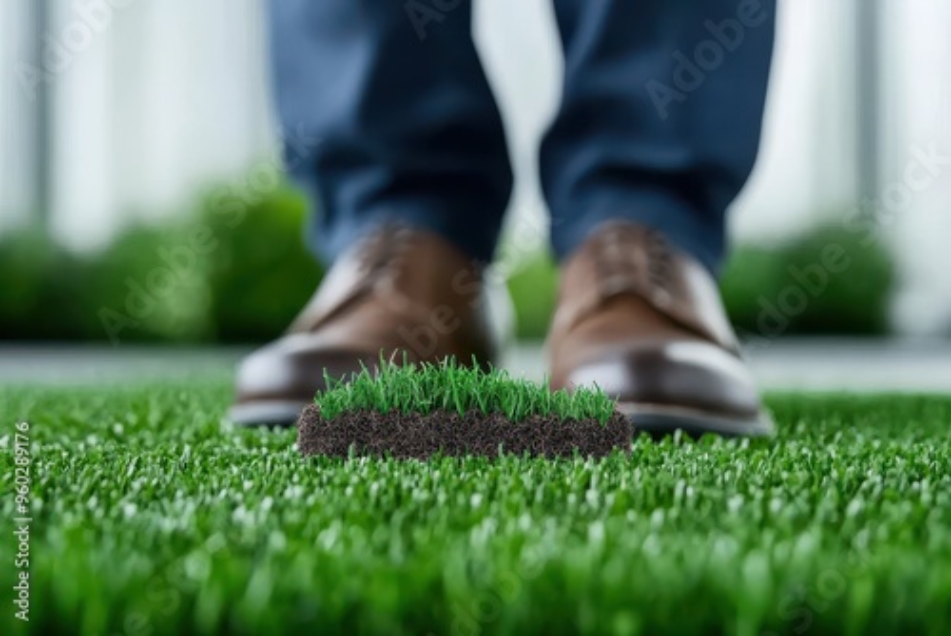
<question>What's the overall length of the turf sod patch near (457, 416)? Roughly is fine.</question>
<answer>13 cm</answer>
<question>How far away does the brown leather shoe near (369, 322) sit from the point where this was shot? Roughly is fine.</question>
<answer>89 cm</answer>
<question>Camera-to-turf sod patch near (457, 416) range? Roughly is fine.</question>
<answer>72 cm</answer>
